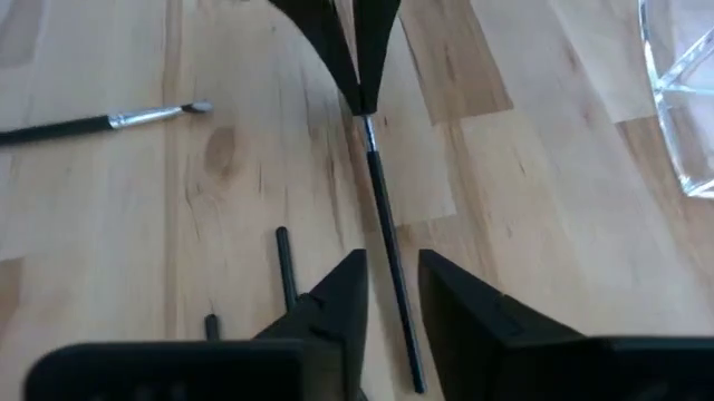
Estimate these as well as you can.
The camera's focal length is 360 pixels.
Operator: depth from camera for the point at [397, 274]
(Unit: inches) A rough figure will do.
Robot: Estimated at 6 in.
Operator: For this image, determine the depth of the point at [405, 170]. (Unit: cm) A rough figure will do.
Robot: It's 18 cm away.
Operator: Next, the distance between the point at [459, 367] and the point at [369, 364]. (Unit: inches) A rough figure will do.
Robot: The distance is about 3 in.
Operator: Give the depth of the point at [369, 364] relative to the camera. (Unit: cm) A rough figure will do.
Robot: The point at [369, 364] sits about 15 cm away.
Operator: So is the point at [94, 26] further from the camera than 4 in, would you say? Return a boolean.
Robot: true
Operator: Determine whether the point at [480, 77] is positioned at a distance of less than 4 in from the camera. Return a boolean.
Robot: false
